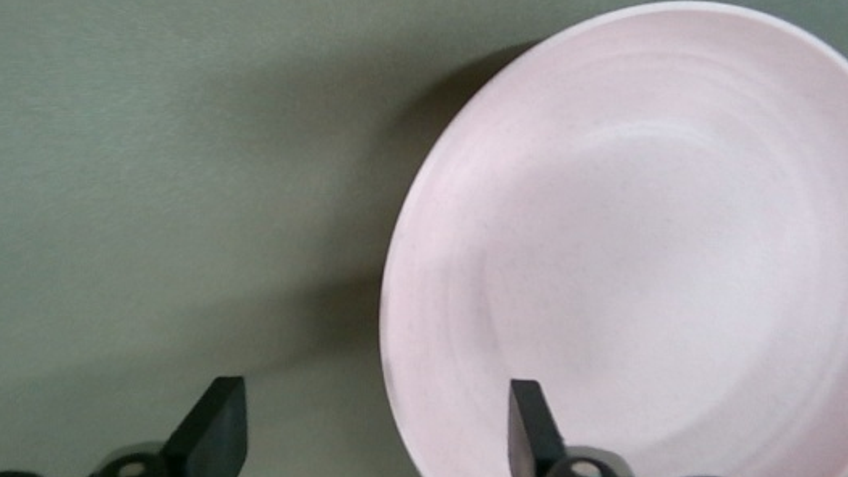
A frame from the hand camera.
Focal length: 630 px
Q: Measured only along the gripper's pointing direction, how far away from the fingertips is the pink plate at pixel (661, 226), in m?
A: Roughly 0.070 m ahead of the tips.
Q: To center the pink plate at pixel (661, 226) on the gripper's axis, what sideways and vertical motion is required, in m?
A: Go 0.101 m to the right and 0.044 m up.
